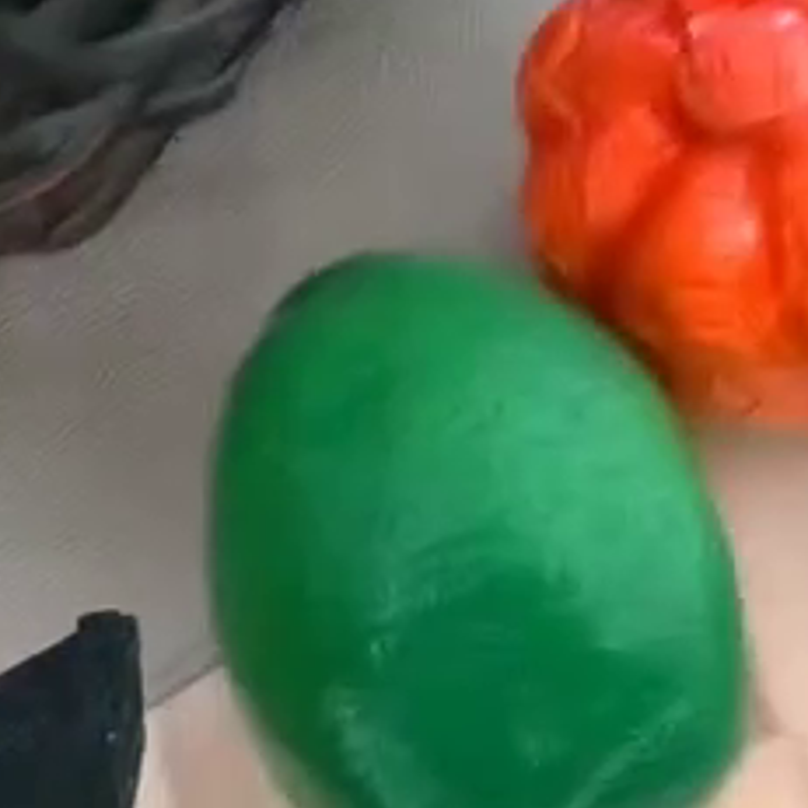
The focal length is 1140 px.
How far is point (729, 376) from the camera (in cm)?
14.4
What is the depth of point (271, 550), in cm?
12.1
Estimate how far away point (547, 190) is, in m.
0.148
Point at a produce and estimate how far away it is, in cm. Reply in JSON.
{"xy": [470, 550], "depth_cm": 11.5}
